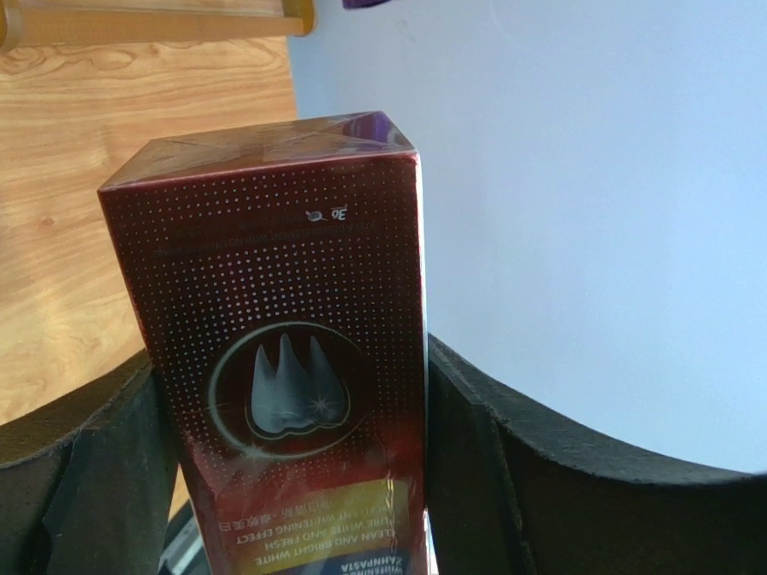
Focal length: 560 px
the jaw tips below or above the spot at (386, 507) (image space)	Above.
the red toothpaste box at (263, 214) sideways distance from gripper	0.6 cm to the left.
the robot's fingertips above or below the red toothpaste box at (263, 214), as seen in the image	Below.
